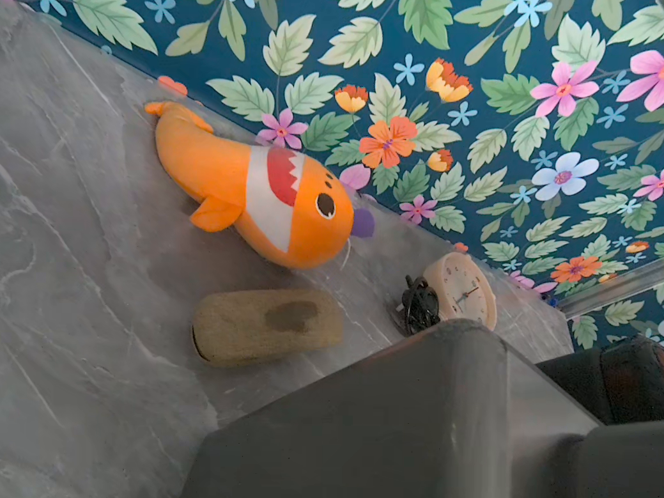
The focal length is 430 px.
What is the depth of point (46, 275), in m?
0.326
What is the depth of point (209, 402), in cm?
36.8
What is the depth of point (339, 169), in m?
0.603
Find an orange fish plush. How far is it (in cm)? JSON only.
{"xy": [262, 190], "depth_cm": 38.6}
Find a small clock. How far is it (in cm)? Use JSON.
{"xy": [459, 283], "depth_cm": 62.6}
